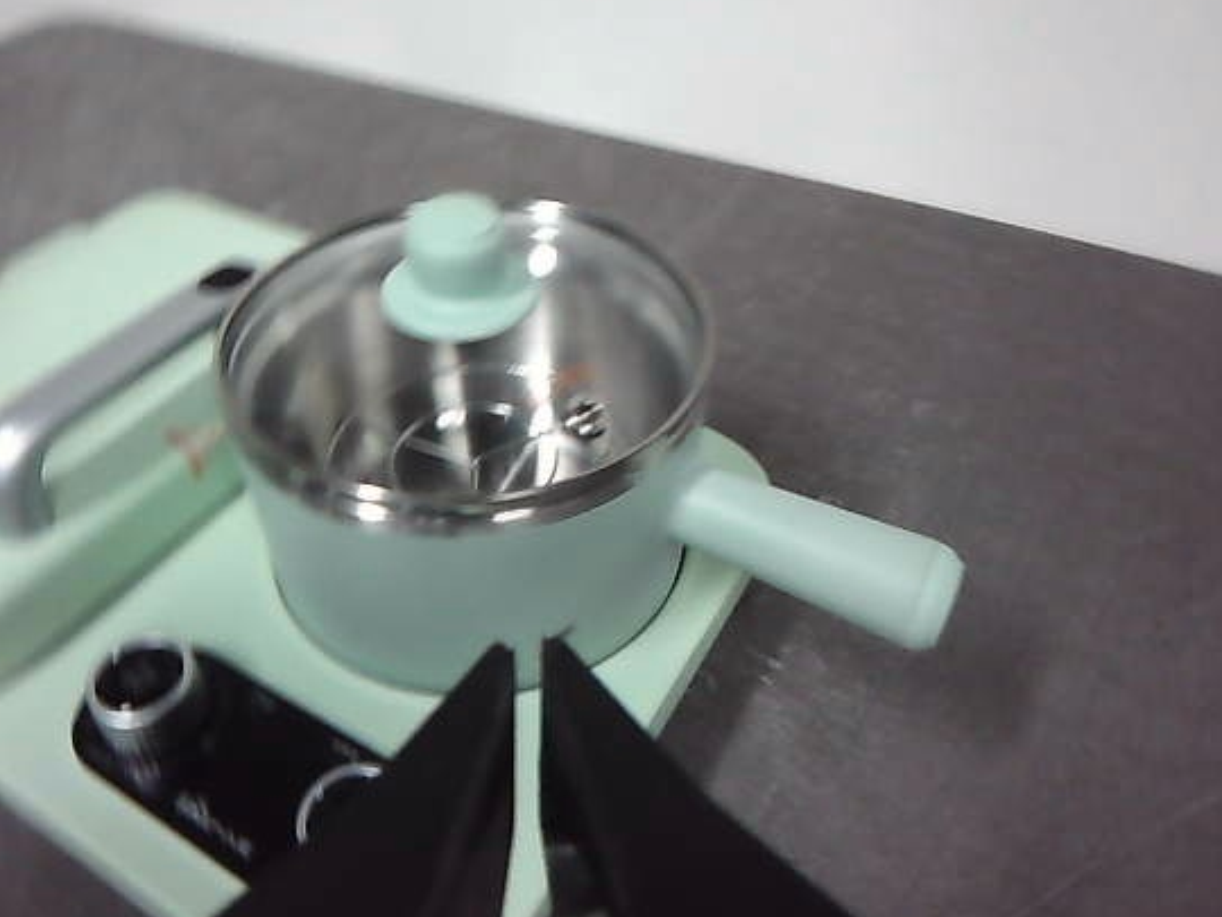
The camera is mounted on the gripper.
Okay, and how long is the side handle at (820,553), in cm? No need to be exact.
8 cm
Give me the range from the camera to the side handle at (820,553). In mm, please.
295 mm
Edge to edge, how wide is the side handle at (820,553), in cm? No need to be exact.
3 cm
